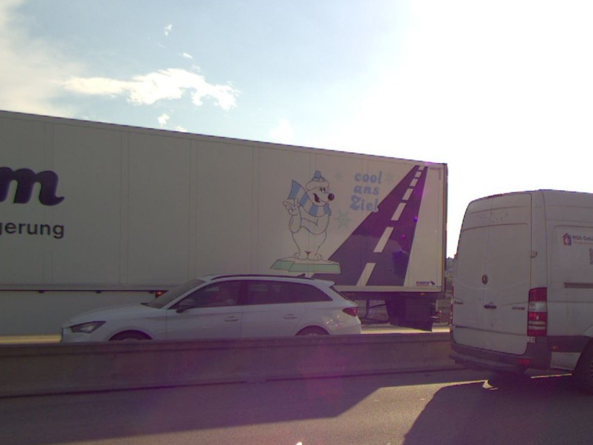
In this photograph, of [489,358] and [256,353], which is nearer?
[489,358]

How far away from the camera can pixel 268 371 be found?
27.0 feet

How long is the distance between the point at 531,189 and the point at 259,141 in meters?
6.38

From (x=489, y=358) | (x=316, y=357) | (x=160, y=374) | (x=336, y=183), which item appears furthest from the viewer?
(x=336, y=183)

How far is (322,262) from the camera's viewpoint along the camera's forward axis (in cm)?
1265

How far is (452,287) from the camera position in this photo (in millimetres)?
7373

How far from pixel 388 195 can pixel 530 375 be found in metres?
5.83

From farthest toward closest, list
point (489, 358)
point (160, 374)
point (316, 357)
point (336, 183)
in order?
point (336, 183)
point (316, 357)
point (160, 374)
point (489, 358)

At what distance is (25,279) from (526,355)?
840 centimetres

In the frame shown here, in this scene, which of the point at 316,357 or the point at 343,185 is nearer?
the point at 316,357

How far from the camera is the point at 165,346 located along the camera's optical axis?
310 inches

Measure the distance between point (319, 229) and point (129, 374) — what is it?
584 cm

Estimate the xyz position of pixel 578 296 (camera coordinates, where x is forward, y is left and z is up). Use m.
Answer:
(7.14, -3.56, -0.88)

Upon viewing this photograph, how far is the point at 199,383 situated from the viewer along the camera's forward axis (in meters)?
7.84

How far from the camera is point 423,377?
317 inches

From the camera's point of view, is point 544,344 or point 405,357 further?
point 405,357

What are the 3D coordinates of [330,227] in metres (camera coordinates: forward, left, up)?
(12.77, -0.73, -0.11)

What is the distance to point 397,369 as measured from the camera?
877 centimetres

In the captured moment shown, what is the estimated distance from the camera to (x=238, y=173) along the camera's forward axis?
39.9ft

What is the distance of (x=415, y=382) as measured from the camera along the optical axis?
7820 mm

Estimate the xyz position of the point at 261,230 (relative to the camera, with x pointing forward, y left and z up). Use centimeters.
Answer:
(1224, 68, -16)

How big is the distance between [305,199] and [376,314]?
11.4ft

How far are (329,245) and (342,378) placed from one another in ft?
15.6
